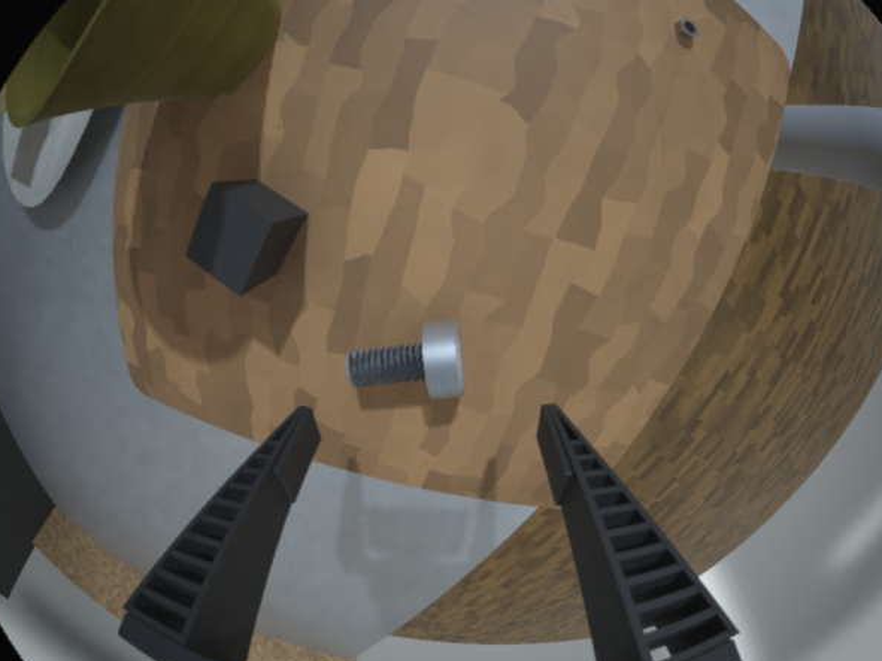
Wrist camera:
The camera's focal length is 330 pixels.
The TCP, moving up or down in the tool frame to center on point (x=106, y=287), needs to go 1.8 inches up.
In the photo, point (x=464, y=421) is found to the right of the gripper.
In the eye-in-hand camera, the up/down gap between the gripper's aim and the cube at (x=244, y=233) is 2.3 inches up.
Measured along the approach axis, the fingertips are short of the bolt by 1.3 inches.
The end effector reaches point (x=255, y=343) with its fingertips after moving 3.5 inches left, 0.1 inches up and 2.1 inches forward.
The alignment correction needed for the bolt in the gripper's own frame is 0.3 inches left and 0.1 inches up.
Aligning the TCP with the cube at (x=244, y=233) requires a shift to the left.
